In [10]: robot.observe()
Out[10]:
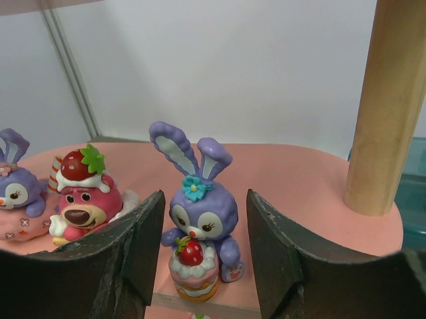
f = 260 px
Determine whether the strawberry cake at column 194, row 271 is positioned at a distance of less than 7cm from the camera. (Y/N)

N.

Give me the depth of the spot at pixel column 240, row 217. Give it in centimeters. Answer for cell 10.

That's 18.7cm.

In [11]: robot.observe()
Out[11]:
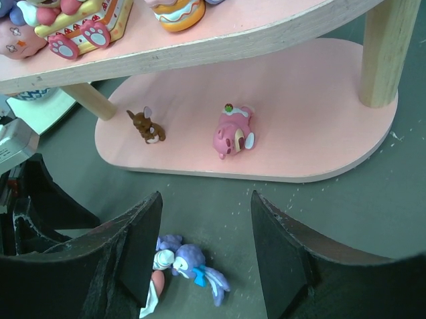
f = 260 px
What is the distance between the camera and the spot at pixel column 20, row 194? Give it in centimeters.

25.5cm from the camera.

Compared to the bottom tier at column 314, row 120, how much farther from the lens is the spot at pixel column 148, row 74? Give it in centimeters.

My estimate is 14.7cm.

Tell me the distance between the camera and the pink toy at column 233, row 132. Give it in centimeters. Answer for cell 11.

26.0cm or so.

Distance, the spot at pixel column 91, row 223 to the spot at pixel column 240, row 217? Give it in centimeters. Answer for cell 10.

About 9.8cm, straight-line.

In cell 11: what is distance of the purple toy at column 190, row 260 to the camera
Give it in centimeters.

Maybe 24.9cm.

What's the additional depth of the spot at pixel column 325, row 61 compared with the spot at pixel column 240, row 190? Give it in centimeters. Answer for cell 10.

30.2cm, approximately.

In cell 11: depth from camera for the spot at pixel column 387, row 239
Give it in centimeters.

I'd say 22.0cm.

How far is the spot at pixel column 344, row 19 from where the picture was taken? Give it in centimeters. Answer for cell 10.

That's 46.7cm.

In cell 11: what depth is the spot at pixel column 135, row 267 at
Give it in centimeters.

It's 9.5cm away.

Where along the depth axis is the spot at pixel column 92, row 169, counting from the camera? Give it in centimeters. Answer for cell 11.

It's about 41.4cm away.

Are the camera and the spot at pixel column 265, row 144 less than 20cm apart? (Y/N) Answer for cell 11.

N.

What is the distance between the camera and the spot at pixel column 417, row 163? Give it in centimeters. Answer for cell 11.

Depth: 23.6cm.

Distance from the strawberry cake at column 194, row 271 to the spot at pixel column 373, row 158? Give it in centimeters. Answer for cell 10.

roughly 12.2cm

